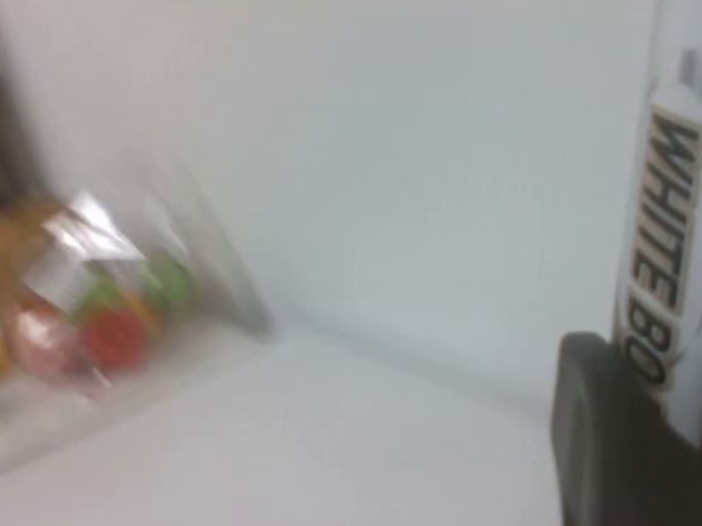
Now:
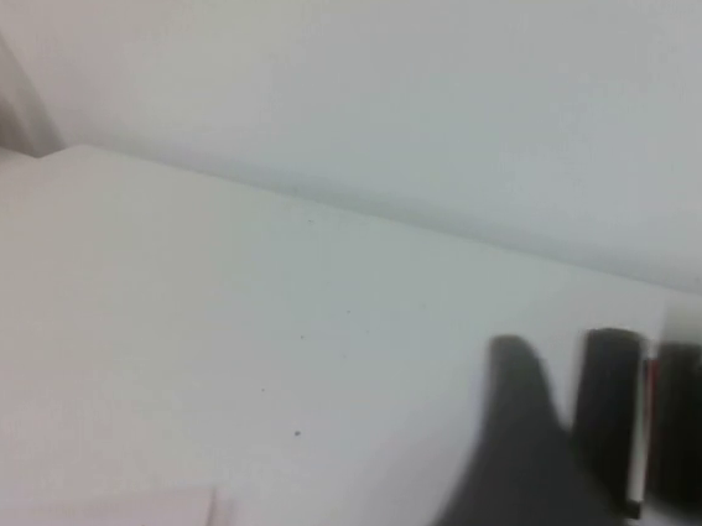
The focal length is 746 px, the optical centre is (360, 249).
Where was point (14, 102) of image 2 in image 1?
[228, 278]
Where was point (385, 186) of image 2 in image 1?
hidden
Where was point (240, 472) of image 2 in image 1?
out of view
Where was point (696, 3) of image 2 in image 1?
out of view
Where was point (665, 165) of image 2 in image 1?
out of view
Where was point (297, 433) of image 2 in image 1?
out of view
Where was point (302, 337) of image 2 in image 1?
out of view
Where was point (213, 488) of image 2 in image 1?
out of view
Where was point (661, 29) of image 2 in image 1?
out of view
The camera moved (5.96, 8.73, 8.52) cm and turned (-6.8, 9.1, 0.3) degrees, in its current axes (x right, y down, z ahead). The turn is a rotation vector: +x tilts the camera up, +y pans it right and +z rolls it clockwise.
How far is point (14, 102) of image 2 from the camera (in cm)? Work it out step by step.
In image 1: (228, 278)
Lens distortion: small
Without the rotation = (228, 278) rotated by (6.8, -9.1, -0.3) degrees = (100, 190)
Parallax in y = 190 - 102 = 88 px
Pixels from centre = 190 - 249 = -59 px
Depth = (focal length · move down - pixels from centre · move ahead) / parallax = (746 · 8.73 - (-59) · 8.52) / 88 = (6512.58 - (-502.68)) / 88 = 7015.26 / 88 = 79.7 cm
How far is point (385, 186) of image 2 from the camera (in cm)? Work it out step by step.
In image 1: hidden, so can't triangulate
Estimated depth ≈ 57.9 cm
